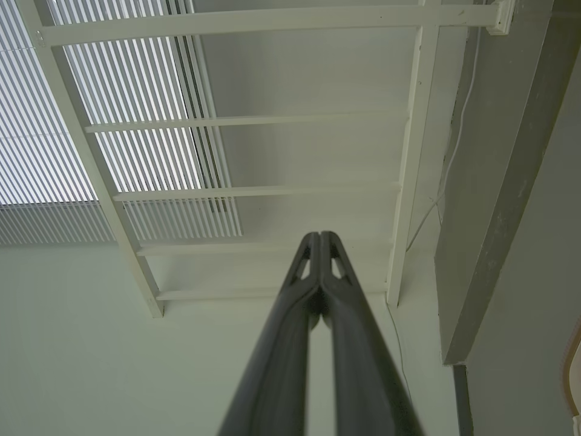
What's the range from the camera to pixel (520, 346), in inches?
The camera is 27.1 inches from pixel (520, 346).
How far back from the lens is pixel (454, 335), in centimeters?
The camera is 90.8 centimeters from pixel (454, 335).
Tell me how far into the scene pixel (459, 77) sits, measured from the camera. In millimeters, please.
Estimated at 834 millimeters.
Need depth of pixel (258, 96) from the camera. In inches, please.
About 35.9 inches from the camera.
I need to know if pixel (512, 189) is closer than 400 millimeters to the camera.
No.
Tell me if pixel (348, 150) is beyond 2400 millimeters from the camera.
No.
